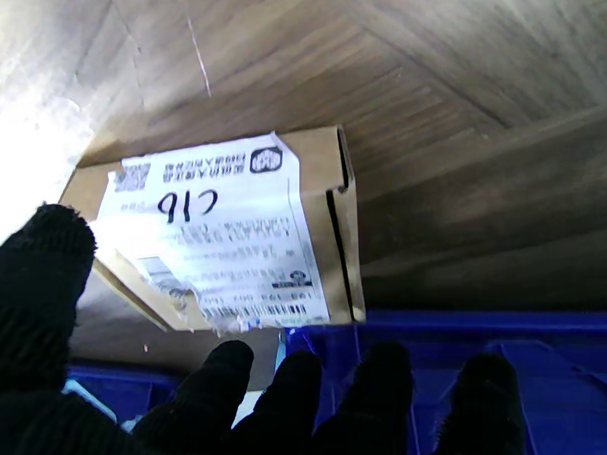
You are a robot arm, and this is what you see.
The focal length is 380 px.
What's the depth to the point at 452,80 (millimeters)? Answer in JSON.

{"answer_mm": 121}

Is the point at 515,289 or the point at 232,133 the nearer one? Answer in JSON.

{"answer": "point at 232,133"}

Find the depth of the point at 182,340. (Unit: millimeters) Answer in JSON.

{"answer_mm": 312}

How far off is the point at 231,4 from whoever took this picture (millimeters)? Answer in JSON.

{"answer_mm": 101}

